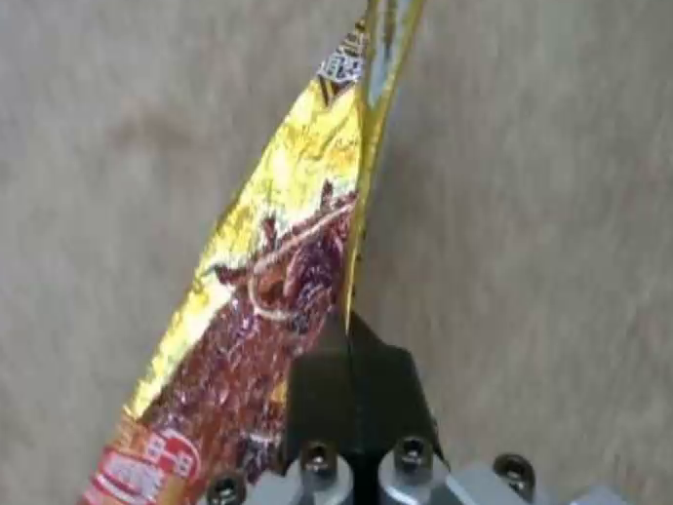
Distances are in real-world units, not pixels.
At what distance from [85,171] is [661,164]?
215mm

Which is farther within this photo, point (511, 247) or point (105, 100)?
point (105, 100)

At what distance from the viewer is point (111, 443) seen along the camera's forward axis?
0.453ft

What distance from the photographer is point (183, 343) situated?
149 mm

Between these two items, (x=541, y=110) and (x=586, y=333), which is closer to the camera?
(x=586, y=333)

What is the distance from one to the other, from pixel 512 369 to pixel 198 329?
98mm

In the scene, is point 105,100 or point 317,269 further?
point 105,100

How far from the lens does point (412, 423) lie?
98mm

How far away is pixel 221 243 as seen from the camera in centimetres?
15.8

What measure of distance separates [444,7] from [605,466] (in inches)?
6.04

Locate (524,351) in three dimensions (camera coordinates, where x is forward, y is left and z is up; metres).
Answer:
(0.150, -0.057, -0.023)

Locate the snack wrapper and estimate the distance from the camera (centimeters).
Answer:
[270, 291], 14.6 centimeters

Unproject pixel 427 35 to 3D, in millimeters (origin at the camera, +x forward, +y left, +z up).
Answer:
(211, -38, 69)

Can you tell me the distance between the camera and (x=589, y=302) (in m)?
0.157

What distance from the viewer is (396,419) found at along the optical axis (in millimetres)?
99

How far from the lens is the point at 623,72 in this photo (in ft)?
0.654

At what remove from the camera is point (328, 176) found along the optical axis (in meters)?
0.145

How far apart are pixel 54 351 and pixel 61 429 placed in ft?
0.072
